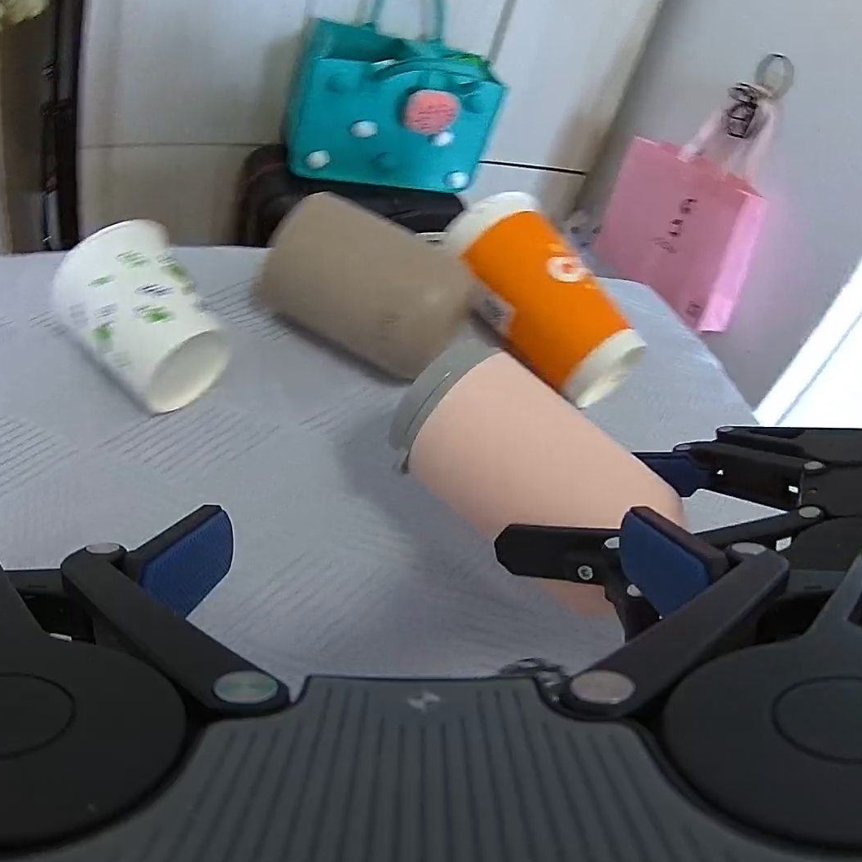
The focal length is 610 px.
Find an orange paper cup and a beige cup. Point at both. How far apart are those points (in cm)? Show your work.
Orange paper cup: pixel (541, 298), depth ≈ 36.3 cm
Beige cup: pixel (346, 272), depth ≈ 31.2 cm
Difference across the image ≈ 11.2 cm
Depth difference = 36.3 − 31.2 = 5.1 cm
Total distance = √(difference across the image² + depth difference²) = √(11.2² + 5.1²) = 12.3 cm
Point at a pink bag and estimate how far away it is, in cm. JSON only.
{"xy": [681, 225], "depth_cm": 97.6}
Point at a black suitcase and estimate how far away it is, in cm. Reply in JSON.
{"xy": [270, 187], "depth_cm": 83.6}
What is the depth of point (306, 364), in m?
0.336
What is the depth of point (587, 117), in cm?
116.7
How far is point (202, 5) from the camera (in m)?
0.741
